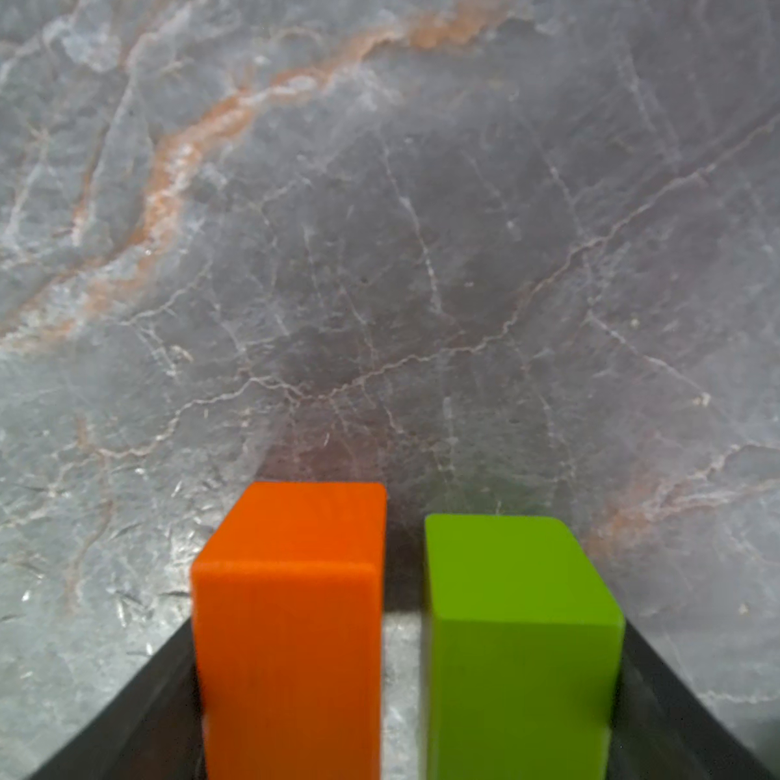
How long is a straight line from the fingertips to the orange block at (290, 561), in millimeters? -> 43mm.
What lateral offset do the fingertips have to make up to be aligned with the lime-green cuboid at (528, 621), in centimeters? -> Right: 1.5cm.
